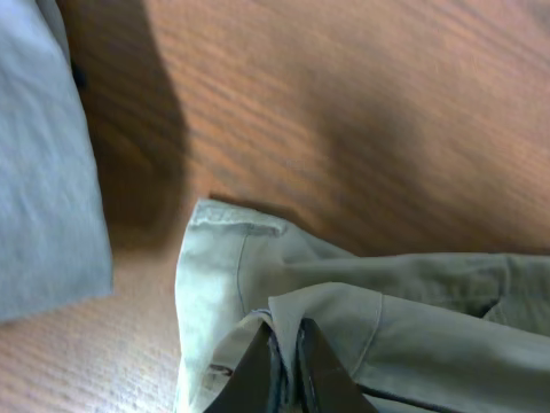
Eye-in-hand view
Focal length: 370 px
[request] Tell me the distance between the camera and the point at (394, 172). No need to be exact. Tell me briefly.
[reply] 0.24 metres from the camera.
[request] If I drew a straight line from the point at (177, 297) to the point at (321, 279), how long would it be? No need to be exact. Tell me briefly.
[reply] It comes to 0.08 metres.
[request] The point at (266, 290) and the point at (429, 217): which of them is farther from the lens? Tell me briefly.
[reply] My answer is the point at (429, 217).
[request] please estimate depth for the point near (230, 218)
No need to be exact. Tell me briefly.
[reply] The depth is 0.22 metres.
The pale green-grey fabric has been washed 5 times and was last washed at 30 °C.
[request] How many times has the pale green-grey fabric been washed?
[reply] The pale green-grey fabric has been washed 5 times.
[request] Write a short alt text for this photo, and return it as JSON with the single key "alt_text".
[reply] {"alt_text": "Close-up of a dark gripper at a folded pale green-grey cloth on a brown wood-grain surface, with another cloth at the left"}
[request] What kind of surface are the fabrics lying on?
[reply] They are lying on a brown surface with a wood-grain look.
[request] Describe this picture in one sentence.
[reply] A dark gripper is at the bottom edge, touching a crumpled pale green-grey piece of fabric on a brown wood-grain surface, with a bluish-grey cloth at the left.
